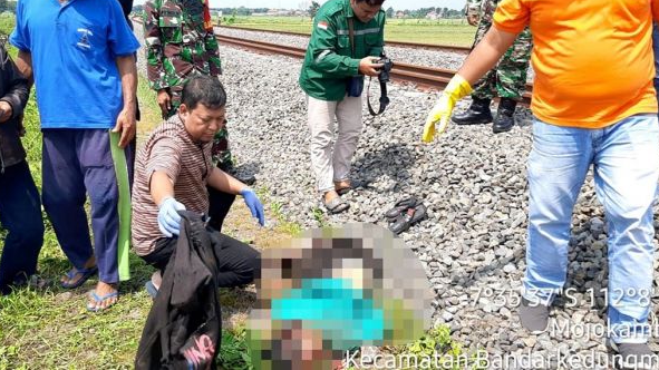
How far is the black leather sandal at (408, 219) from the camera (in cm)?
398.6
